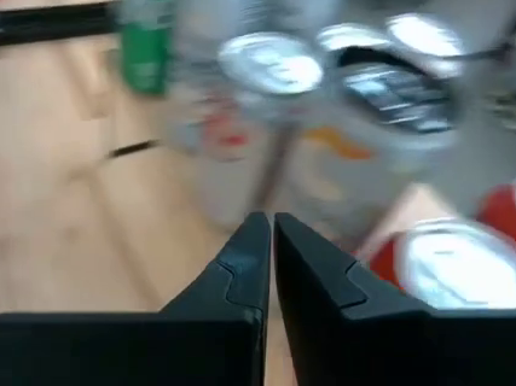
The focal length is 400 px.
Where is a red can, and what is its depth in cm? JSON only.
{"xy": [452, 263], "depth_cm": 13.8}
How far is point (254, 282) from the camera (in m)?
0.067
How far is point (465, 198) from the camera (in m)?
1.753
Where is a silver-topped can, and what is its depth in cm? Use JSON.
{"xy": [270, 65], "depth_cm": 20.5}
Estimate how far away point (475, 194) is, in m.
1.777
